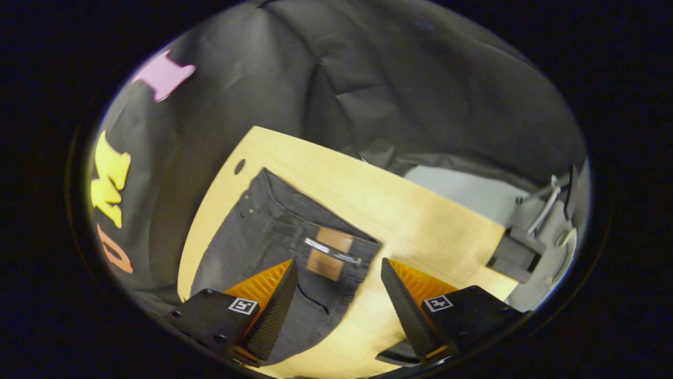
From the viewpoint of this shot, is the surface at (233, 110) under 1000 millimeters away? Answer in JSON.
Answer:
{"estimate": true}
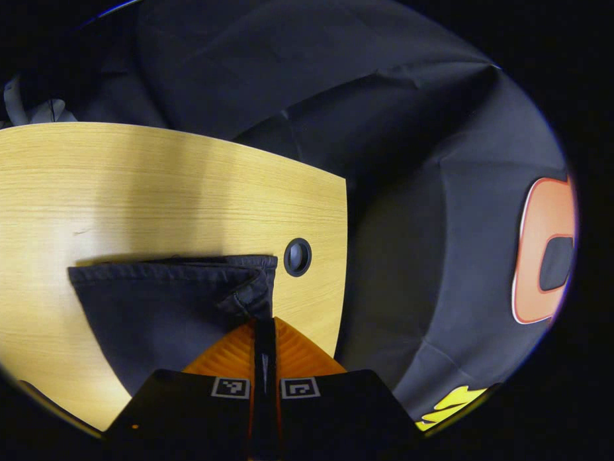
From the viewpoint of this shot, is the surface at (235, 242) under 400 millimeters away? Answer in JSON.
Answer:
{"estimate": true}
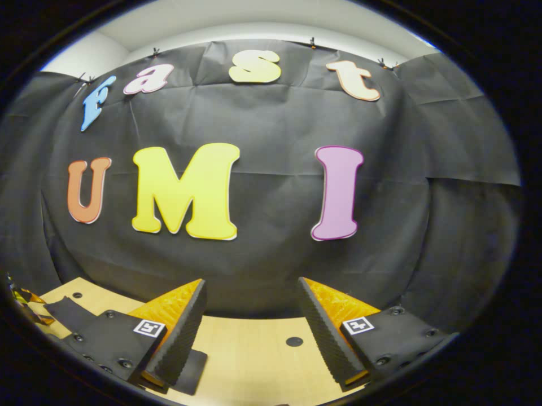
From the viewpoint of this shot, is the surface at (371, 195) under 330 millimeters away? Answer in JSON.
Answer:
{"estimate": false}
